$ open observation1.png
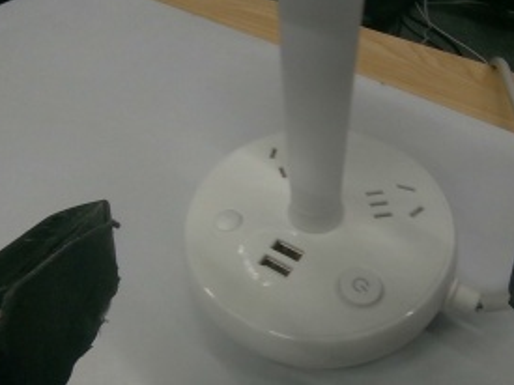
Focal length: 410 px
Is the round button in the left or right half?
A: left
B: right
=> B
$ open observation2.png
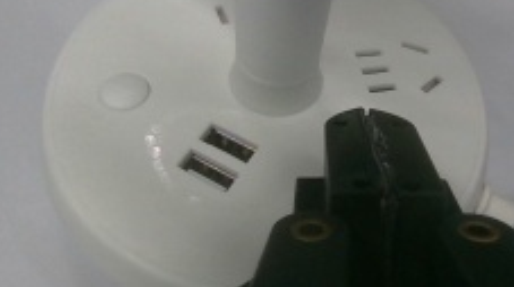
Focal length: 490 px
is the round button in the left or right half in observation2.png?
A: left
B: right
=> A
